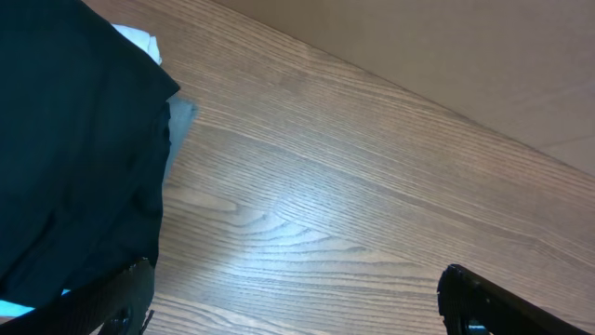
Estimate depth: the surface at (x=376, y=105).
=> 46.3 cm
The surface at (x=51, y=290) — depth?
=> 23.5 cm
Based on this photo, what's the distance between the surface at (x=288, y=307) and the surface at (x=51, y=290)?
=> 24.6 cm
Judging from the image, how far is the surface at (x=364, y=125) from the surface at (x=376, y=105)?
=> 3.9 cm
What's the distance to the surface at (x=12, y=74) from the camera position?
=> 19.0 cm
